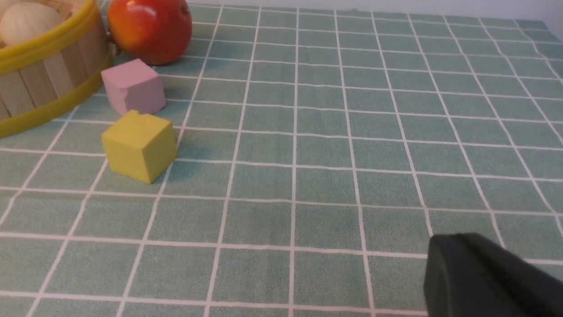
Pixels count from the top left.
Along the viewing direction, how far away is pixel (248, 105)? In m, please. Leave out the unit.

0.390

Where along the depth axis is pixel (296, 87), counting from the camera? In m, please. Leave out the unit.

0.416

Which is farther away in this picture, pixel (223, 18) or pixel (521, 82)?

pixel (223, 18)

